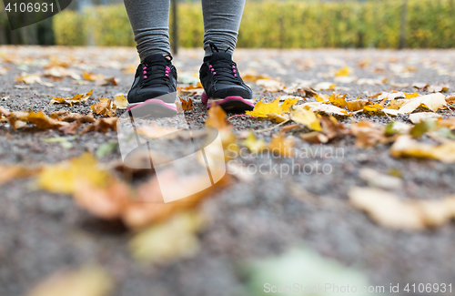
Camera-to-shoe sole at (229, 103) range? [inches] Return JSON. Answer: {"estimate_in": 28.8}
Can you tell me whether the brown leaf at (103, 198) or the black running shoe at (224, 83) is closer to the camera? Return JSON. Answer: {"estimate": "brown leaf"}
Need the closer of the yellow leaf at (168, 239) and the spot at pixel (156, 105) to the camera. Return JSON. Answer: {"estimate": "yellow leaf at (168, 239)"}
how far away is the spot at pixel (382, 161) from the camera in this shot
[inches] Return JSON. Answer: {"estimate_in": 19.9}
dist the black running shoe at (224, 83) to the brown leaf at (103, 198)? [inches] Return JSON. Answer: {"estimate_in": 16.7}
how far away is the spot at pixel (156, 225) from the camera in this shot
[inches] Return JSON. Answer: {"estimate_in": 15.5}
What's the length of the vector from the shoe sole at (229, 103) to the spot at pixel (382, 161)? [inches] Return JSON. Answer: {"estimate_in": 12.4}
Based on this photo, what's the distance between the spot at pixel (156, 105) and the yellow leaf at (168, 239)? [inches] Return JSON. Answer: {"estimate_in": 14.7}
